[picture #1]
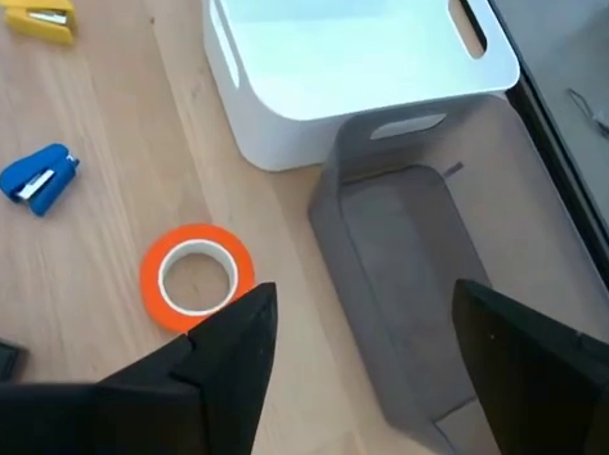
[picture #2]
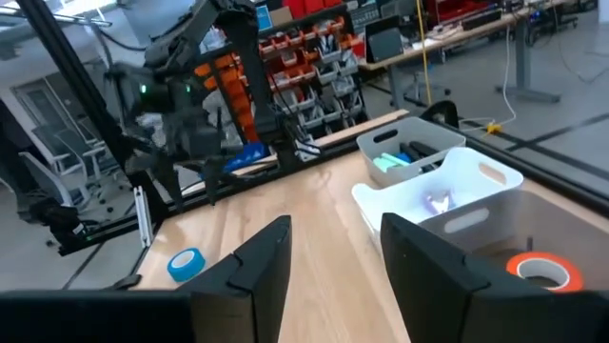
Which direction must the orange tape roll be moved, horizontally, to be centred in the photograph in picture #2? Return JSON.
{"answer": "left"}
